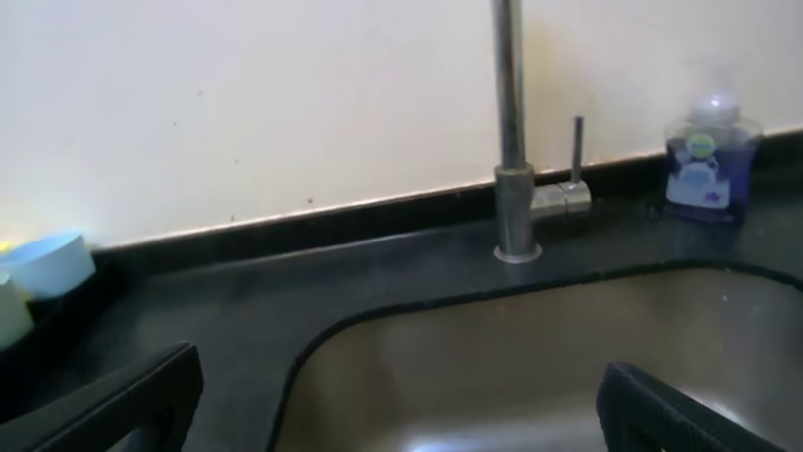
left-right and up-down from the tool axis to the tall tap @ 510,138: right: 9.7 centimetres / down: 3.1 centimetres
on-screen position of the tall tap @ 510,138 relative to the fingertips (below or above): above
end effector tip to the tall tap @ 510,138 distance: 32.8 centimetres
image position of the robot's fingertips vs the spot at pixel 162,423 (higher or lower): higher
